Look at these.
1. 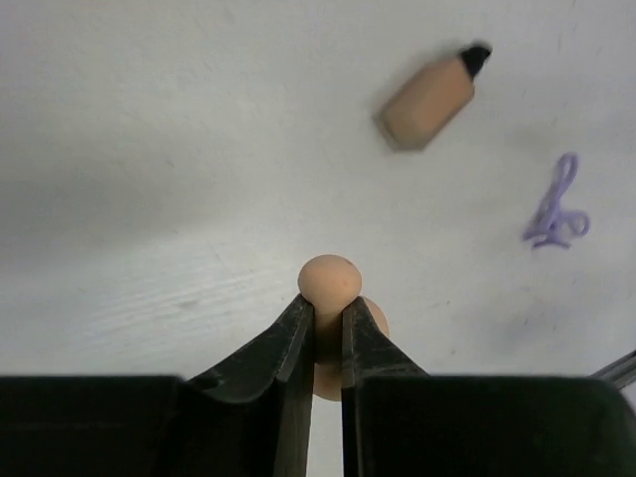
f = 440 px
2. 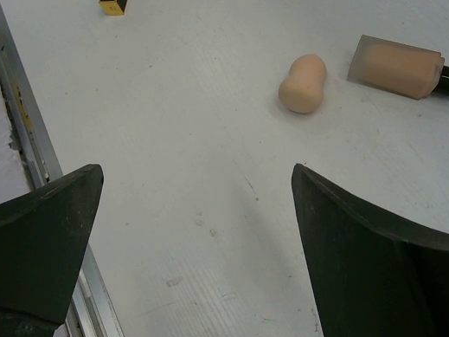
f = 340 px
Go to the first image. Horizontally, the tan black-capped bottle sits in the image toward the right.
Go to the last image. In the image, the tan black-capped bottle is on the right.
